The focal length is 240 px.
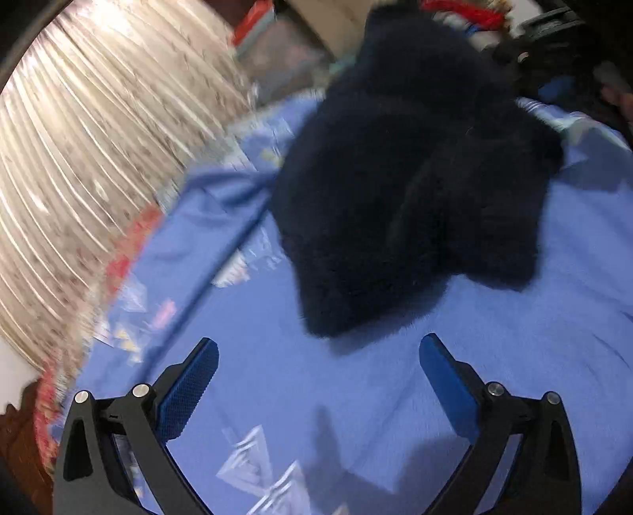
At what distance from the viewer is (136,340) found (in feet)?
1.31

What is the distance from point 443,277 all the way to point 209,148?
655 millimetres

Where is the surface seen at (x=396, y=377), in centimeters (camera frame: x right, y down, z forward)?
(6.1, 8.2, 16.6)

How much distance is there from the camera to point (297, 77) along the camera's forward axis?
83.0 centimetres

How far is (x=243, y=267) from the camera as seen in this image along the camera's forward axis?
0.41 m

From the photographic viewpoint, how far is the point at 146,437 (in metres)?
0.04

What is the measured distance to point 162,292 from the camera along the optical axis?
1.412 ft

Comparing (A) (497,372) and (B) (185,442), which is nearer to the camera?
(A) (497,372)

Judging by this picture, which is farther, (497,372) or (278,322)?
(278,322)

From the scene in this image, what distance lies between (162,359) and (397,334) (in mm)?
433

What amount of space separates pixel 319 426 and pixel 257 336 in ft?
0.48

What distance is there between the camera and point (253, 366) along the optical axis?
10.30 inches

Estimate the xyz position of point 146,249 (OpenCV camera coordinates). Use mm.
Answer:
(-388, -45, 457)

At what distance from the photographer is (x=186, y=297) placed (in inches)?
16.52

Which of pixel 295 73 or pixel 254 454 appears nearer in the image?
pixel 254 454

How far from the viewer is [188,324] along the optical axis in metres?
0.41

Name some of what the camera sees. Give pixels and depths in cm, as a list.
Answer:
- blue printed bedsheet [376,396]: 16.5 cm

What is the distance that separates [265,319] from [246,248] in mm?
190
